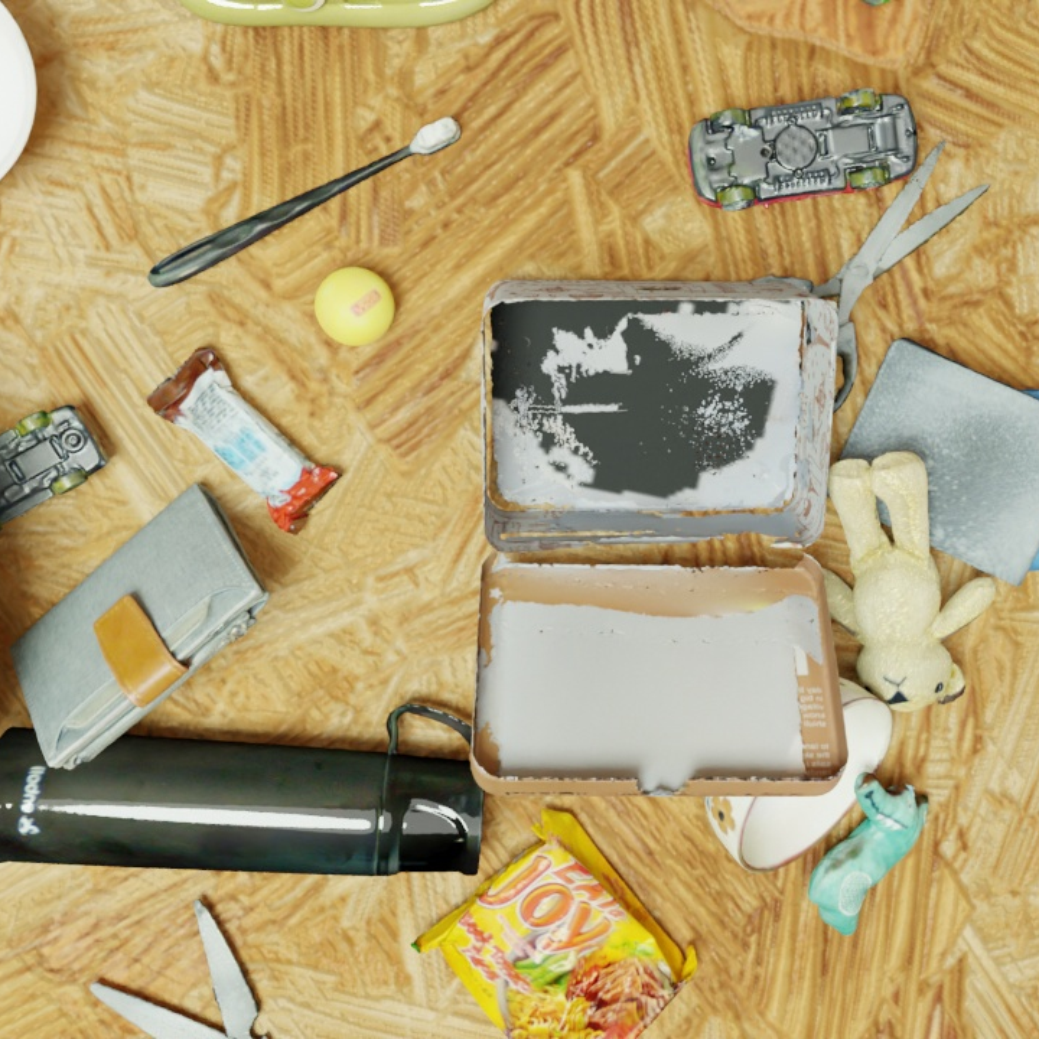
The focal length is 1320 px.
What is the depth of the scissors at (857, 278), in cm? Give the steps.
Edge pixels: (756, 283), (943, 145)
Physical span across the view ~ 12.8 cm
Apparent span = sqrt((943 - 756)**2 + (283 - 145)**2) = 232 px
Distance from the camera = focal length * physical span / apparent span = 1320 * 12.8 / 232 = 72.8 cm
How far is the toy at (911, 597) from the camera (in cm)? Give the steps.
Edge pixels: (852, 459), (952, 701)
Physical span across the view ~ 13.9 cm
Apparent span = sqrt((952 - 852)**2 + (701 - 459)**2) = 262 px
Distance from the camera = focal length * physical span / apparent span = 1320 * 13.9 / 262 = 70.0 cm
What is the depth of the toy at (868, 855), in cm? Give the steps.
Edge pixels: (907, 784), (832, 927)
Physical span across the view ~ 9.0 cm
Apparent span = sqrt((907 - 832)**2 + (927 - 784)**2) = 161 px
Distance from the camera = focal length * physical span / apparent span = 1320 * 9.0 / 161 = 73.8 cm
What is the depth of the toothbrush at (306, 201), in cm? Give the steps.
Edge pixels: (148, 282), (459, 124)
Physical span across the view ~ 18.2 cm
Apparent span = sqrt((459 - 148)**2 + (282 - 124)**2) = 349 px
Distance from the camera = focal length * physical span / apparent span = 1320 * 18.2 / 349 = 68.8 cm
